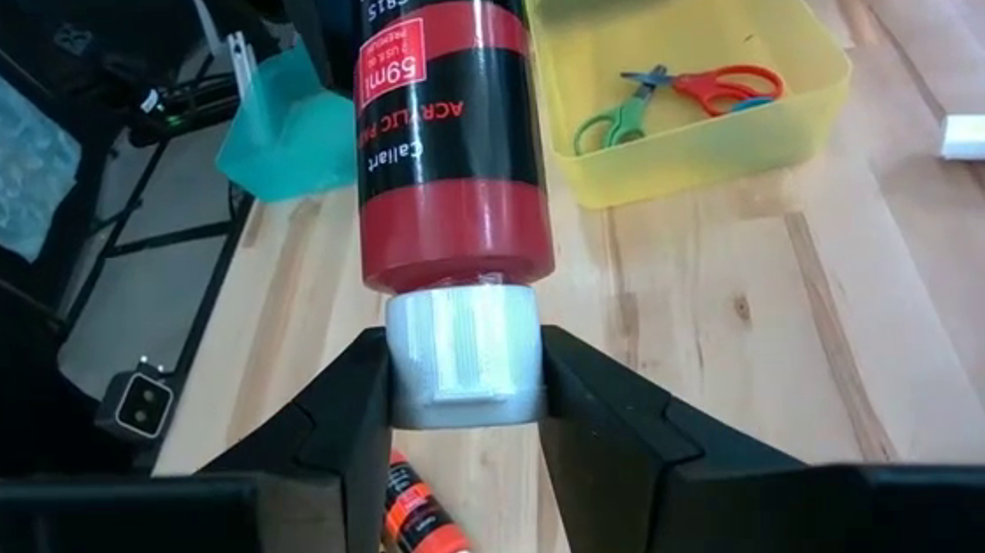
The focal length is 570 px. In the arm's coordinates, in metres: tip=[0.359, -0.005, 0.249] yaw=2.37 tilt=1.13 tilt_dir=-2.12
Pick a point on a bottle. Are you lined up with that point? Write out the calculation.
Bottle: at (455, 230)
Going straight down, the gripper lands at: (475, 358)
Gap right in the picture ≈ 0.010 m, after correcting for the viewing angle (in raw pixels, the point is left of the landing spot)
Gap up in the picture ≈ 0.003 m
Picture right, in the arm's axes = (cos(yaw), sin(yaw)) = (cos(2.37), sin(2.37)) = (-0.717, 0.697)
Picture up, in the arm's axes = (-sin(yaw), cos(yaw)) = (-0.697, -0.717)
Move = gap right · picture right + gap up · picture up = 0.010 · (-0.717, 0.697) + 0.003 · (-0.697, -0.717) = (-0.009, 0.005) m
New position = tip + move = (0.359, -0.005) + (-0.009, 0.005) = (0.350, 0.000) m
Length of the move = √((-0.009)² + 0.005²) = 0.010 m
Lined up (within 0.02 m)? 0.010 < 0.02, so yes
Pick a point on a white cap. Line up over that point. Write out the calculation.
White cap: at (464, 329)
Going straight down, the gripper lands at: (475, 358)
Gap right in the picture ≈ 0.007 m
Gap up in the picture ≈ -0.009 m, after correcting for the viewing angle (in raw pixels, the point is above the landing spot)
Picture right, in the arm's axes = (cos(yaw), sin(yaw)) = (cos(2.37), sin(2.37)) = (-0.717, 0.697)
Picture up, in the arm's axes = (-sin(yaw), cos(yaw)) = (-0.697, -0.717)
Move = gap right · picture right + gap up · picture up = 0.007 · (-0.717, 0.697) + (-0.009) · (-0.697, -0.717) = (0.001, 0.011) m
New position = tip + move = (0.359, -0.005) + (0.001, 0.011) = (0.360, 0.006) m
Length of the move = √(0.001² + 0.011²) = 0.011 m
Lined up before moving (within 0.02 m)? 0.011 < 0.02, so yes
